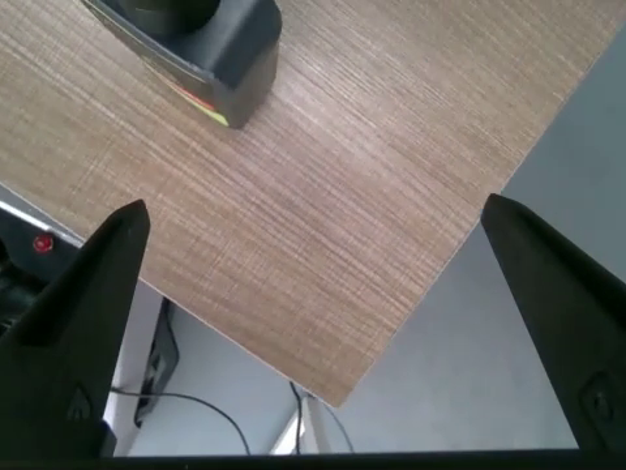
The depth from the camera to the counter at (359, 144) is 23.3 cm.
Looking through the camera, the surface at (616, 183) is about 100.7 cm away.
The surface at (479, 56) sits 23.9 cm from the camera.
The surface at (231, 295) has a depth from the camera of 22.9 cm.
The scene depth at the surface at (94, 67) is 20.7 cm.
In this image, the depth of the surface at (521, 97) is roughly 24.9 cm.
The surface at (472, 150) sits 24.5 cm from the camera.
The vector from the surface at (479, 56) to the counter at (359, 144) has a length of 8.2 cm.
